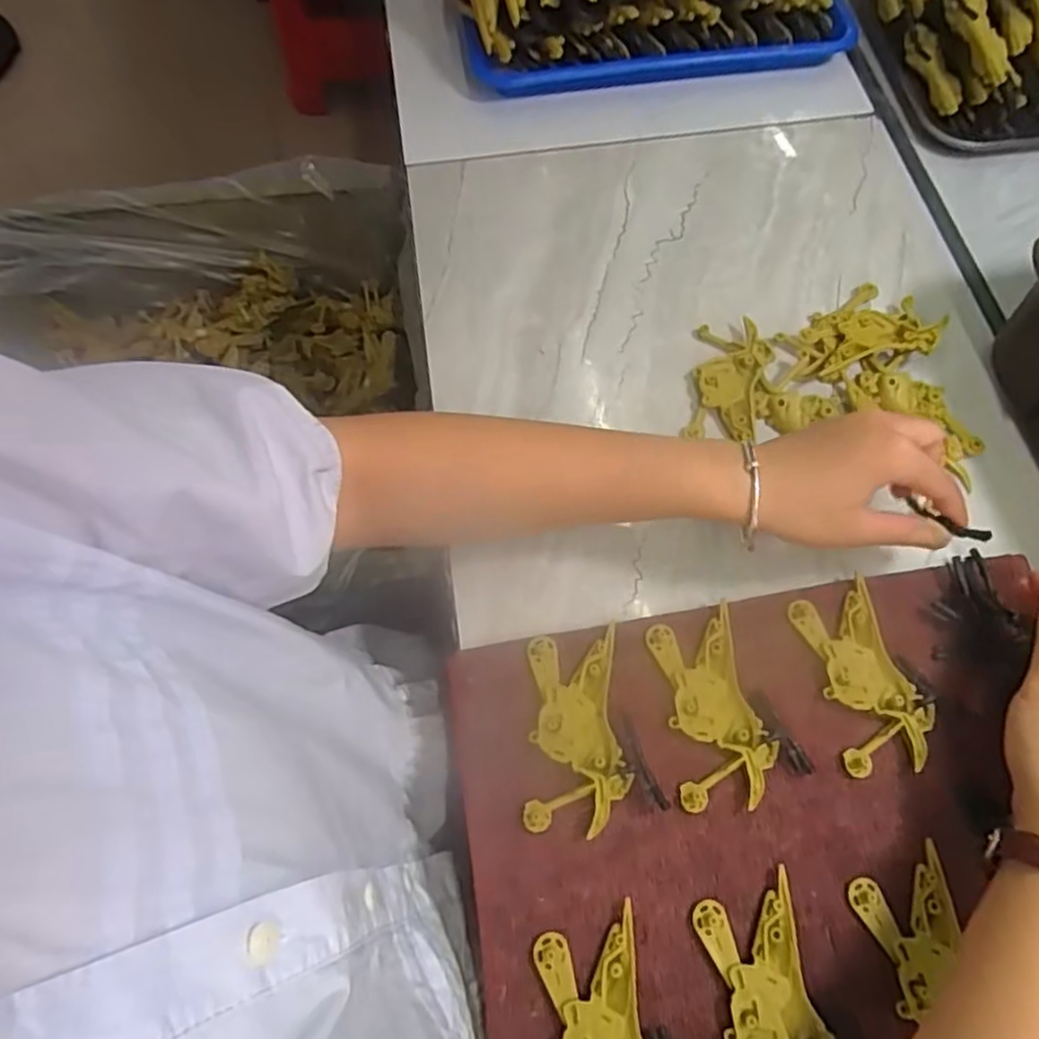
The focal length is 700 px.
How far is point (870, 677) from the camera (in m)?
0.383
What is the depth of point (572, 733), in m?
0.365
